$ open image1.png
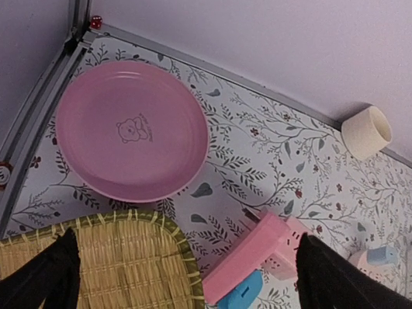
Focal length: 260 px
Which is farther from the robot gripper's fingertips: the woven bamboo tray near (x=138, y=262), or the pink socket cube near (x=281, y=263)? The pink socket cube.
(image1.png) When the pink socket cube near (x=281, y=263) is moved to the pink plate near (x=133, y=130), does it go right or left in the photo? Left.
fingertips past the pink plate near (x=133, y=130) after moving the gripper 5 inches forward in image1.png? No.
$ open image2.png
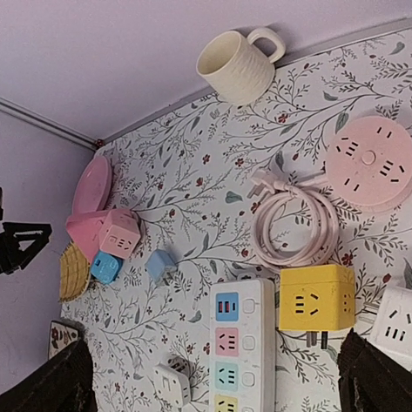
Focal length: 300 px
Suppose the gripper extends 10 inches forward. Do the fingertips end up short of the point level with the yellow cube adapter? No.
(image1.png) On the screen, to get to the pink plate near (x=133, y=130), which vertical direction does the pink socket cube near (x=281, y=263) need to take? Up.
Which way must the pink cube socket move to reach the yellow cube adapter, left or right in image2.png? Right.
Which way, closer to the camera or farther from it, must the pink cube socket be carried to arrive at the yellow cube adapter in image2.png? Closer.
